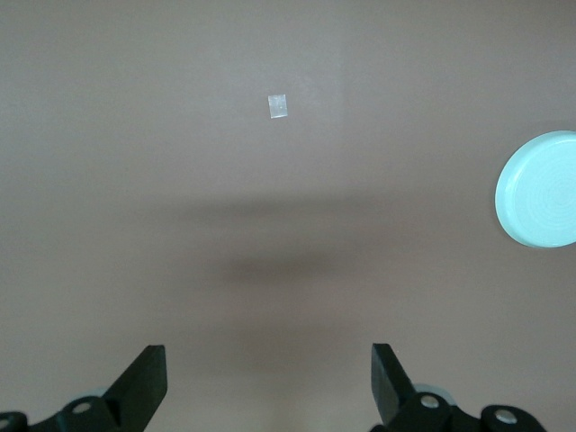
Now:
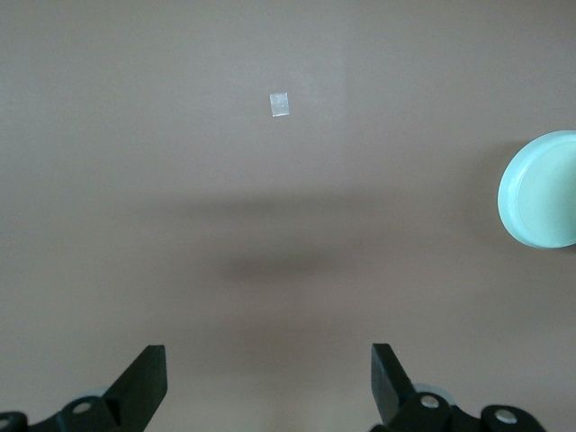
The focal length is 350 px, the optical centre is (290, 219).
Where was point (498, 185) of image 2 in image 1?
[495, 185]
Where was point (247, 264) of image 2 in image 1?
[247, 264]
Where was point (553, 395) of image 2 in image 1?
[553, 395]
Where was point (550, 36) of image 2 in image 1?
[545, 37]
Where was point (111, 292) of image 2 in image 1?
[111, 293]
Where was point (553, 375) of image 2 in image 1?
[553, 375]
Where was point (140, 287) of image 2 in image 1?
[141, 288]
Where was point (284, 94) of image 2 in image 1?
[283, 96]
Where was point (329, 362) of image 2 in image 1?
[329, 362]
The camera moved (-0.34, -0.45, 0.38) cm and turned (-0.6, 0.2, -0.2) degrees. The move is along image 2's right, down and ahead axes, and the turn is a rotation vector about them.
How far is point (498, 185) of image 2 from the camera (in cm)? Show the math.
Same point in image 1: (495, 185)
Lens distortion: small
Corrected for the turn = (495, 185) rotated by (0.6, -0.2, 0.2) degrees = (494, 182)
Disparity in x = 494 - 498 = -4 px, too small to triangulate
Estimated depth ~ 52.2 cm
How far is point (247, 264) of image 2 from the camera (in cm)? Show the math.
Same point in image 1: (247, 264)
Lens distortion: small
Corrected for the turn = (247, 264) rotated by (0.6, -0.2, 0.2) degrees = (246, 260)
Disparity in y = 260 - 264 = -4 px, too small to triangulate
Estimated depth ~ 53.7 cm
